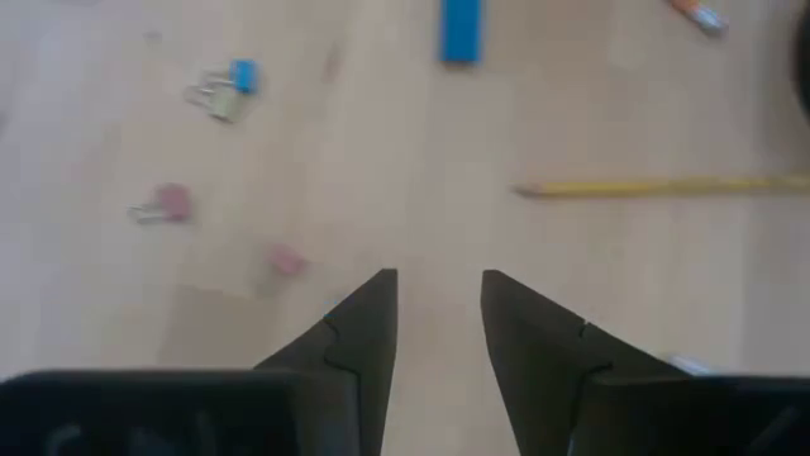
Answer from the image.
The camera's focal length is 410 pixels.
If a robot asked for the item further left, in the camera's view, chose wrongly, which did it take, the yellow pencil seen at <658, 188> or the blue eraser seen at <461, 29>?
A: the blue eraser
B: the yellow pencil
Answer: B
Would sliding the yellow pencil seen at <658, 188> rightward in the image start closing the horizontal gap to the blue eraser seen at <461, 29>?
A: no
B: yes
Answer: A
